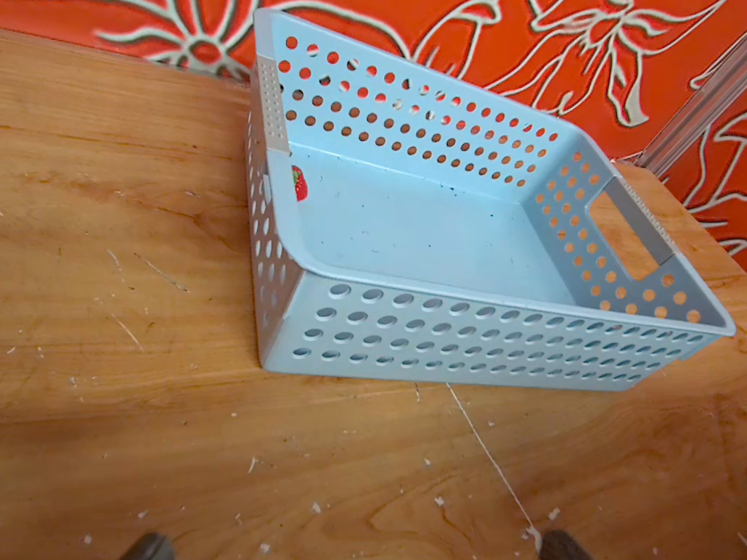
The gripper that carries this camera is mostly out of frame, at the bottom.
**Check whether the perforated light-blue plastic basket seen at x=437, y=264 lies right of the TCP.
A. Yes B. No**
A

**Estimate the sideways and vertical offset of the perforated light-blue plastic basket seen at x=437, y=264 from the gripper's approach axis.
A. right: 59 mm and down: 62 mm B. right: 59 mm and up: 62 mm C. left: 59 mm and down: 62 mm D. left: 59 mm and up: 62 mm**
A

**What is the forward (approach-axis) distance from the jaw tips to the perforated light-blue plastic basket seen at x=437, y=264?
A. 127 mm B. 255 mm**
B

